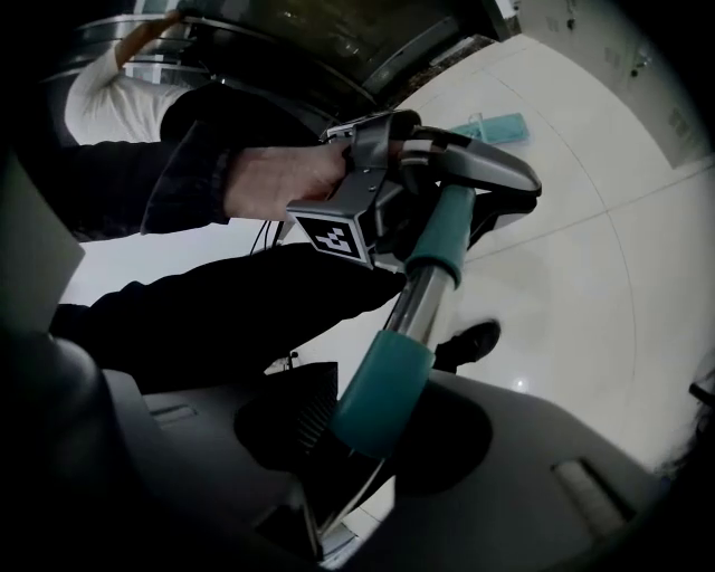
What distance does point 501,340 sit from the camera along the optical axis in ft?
1.34

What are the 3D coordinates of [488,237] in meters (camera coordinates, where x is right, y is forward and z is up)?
(0.405, 0.438, 0.148)

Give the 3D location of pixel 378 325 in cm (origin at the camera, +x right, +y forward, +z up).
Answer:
(9.2, 76.6, -18.9)

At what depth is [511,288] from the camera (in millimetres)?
394

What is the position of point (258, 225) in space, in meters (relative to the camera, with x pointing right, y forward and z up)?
(-0.962, 1.444, 0.579)

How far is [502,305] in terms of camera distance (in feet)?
1.36

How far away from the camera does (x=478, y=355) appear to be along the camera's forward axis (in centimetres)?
42.7

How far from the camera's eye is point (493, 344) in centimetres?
41.0

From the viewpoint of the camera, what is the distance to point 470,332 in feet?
1.48

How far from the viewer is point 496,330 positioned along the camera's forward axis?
0.41 metres

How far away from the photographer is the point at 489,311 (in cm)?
44.1

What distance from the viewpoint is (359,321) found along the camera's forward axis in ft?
2.81
